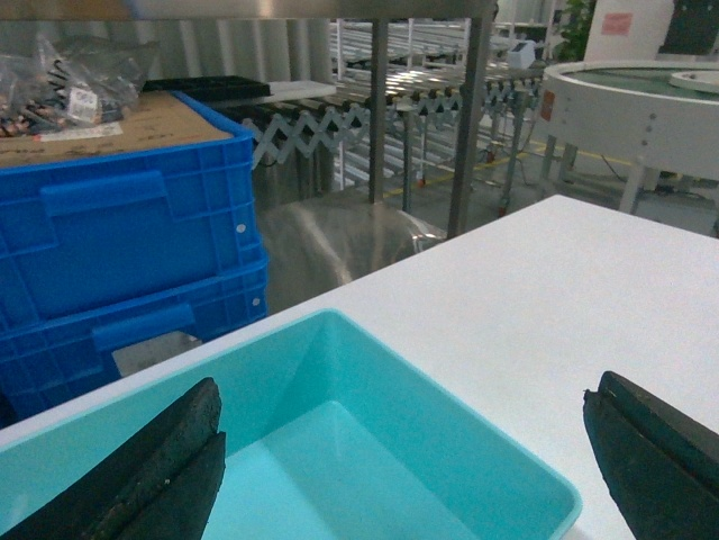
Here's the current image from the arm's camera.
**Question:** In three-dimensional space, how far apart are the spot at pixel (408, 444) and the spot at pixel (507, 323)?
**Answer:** 25.6 centimetres.

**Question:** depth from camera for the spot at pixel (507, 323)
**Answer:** 55.2 centimetres.

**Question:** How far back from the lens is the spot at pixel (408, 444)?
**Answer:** 34.9 centimetres.

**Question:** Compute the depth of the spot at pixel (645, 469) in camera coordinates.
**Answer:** 8.1 centimetres.

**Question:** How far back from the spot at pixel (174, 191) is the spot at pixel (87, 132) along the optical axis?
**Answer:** 10.4 centimetres.

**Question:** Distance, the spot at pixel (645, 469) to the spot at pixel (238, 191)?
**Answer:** 51.0 centimetres.

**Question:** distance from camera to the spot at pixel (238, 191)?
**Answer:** 52.9 centimetres.

